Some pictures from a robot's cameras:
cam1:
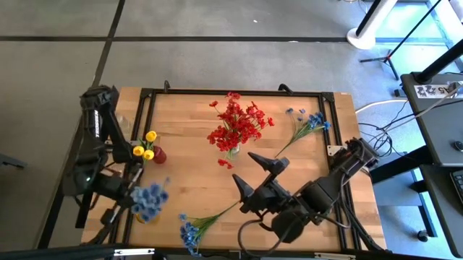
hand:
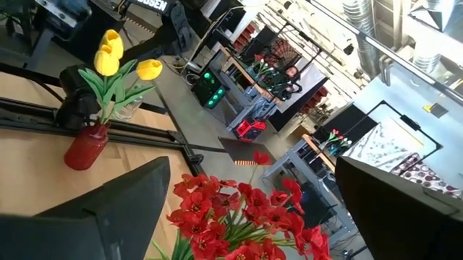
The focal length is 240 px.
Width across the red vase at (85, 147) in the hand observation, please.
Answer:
58 millimetres
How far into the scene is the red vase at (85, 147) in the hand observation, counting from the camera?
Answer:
494 millimetres
